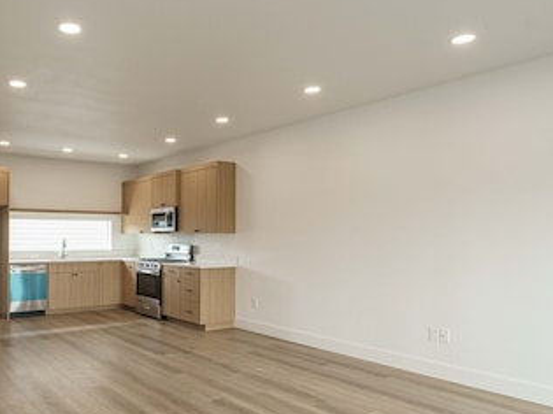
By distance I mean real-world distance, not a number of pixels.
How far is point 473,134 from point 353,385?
94.2 inches

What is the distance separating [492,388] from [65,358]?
389 cm

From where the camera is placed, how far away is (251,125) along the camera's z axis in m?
5.60

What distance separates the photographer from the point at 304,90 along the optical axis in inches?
173

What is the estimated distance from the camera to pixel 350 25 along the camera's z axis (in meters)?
3.14

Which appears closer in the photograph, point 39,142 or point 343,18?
point 343,18

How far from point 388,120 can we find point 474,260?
5.14 feet

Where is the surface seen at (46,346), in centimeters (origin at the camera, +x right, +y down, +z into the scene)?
(-266, 162, 447)

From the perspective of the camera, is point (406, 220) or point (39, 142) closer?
point (406, 220)

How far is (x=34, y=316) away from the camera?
19.8ft

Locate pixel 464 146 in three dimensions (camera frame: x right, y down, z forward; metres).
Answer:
(1.54, -0.50, 4.37)

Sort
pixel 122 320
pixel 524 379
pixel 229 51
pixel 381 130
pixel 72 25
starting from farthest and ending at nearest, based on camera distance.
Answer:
pixel 122 320 > pixel 381 130 > pixel 524 379 > pixel 229 51 > pixel 72 25

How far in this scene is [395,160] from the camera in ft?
15.6

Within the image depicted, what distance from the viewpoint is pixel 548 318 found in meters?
3.89

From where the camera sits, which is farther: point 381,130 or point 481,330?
point 381,130

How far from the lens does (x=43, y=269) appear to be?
6152 millimetres

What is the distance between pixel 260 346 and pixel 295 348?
1.29ft

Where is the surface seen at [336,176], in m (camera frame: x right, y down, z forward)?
(0.58, -0.32, 5.19)

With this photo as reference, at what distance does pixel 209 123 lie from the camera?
538cm

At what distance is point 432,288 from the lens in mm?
4442

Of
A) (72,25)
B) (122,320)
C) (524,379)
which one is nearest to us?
(72,25)

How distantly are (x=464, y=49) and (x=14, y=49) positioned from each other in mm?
3332

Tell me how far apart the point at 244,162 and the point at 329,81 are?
2211 mm
